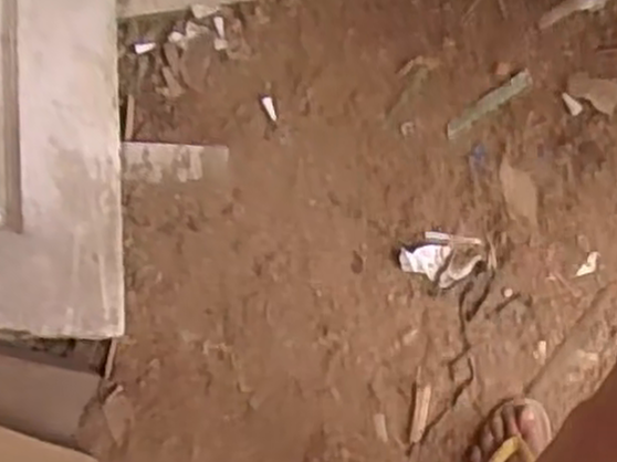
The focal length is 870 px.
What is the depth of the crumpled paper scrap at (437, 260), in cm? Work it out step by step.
Edges: (399, 248), (486, 261)
Actual size ≈ 12.2 cm
Size in pixels = √((486 - 399)² + (261 - 248)²) = 88 px
Distance = focal length × actual size / size in pixels = 870 × 12.2 / 88 = 120.6 cm
